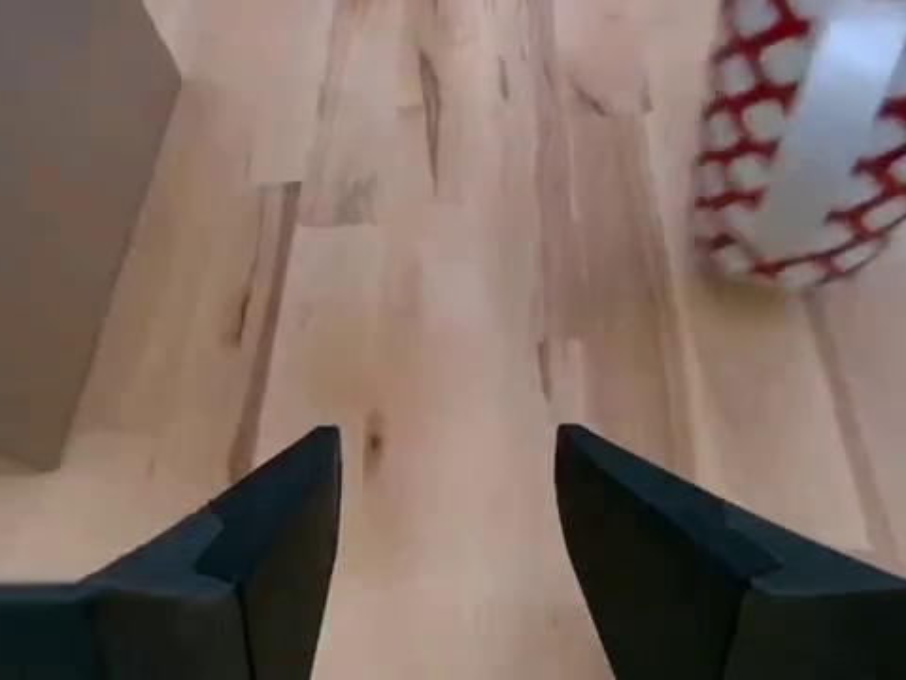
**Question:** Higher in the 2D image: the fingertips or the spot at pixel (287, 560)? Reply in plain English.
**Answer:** The fingertips are higher in the 2D image.

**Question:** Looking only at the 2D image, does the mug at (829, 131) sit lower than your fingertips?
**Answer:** No.

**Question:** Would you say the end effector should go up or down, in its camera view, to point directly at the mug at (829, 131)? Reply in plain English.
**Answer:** For the jaws to point directly at the mug at (829, 131), the camera frame direction is up.

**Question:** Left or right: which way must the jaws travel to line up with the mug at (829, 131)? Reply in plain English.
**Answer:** With the gripper as reference, the mug at (829, 131) sits to the right.

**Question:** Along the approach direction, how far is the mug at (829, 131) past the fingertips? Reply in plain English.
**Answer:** Ignoring sideways offset, the mug at (829, 131) is ahead of the fingertips along the approach axis by 91 mm.

